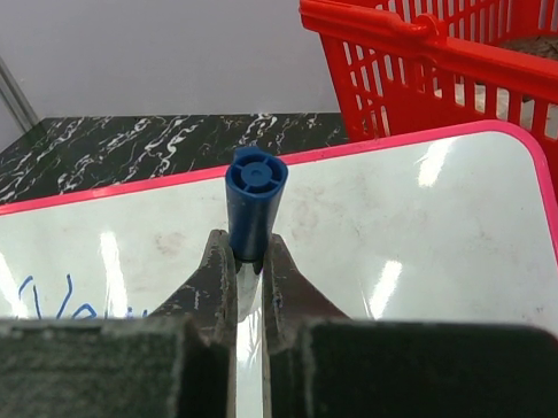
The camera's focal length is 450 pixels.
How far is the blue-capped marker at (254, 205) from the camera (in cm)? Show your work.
Real size ≈ 1.1 cm
Edge pixels: (226, 197), (276, 211)
Size in the image = √((276 − 226)² + (211 − 197)²) = 52 px
Depth = focal length × real size / size in the image = 450 × 1.1 / 52 = 9.5 cm
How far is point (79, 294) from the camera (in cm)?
25.5
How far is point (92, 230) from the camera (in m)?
0.259
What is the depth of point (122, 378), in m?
0.035
